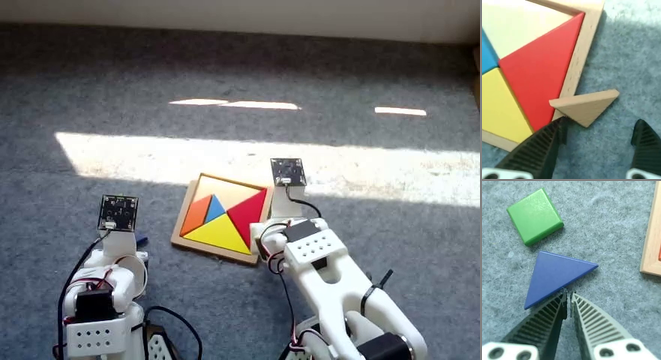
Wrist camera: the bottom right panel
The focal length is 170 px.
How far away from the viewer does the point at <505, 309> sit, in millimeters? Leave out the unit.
139
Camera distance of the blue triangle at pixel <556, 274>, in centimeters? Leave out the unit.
13
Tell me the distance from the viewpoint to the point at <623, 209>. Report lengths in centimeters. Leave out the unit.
14
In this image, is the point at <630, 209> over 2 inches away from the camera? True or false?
true
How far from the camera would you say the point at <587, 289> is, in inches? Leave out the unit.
5
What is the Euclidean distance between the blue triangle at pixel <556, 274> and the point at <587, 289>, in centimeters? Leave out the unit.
3
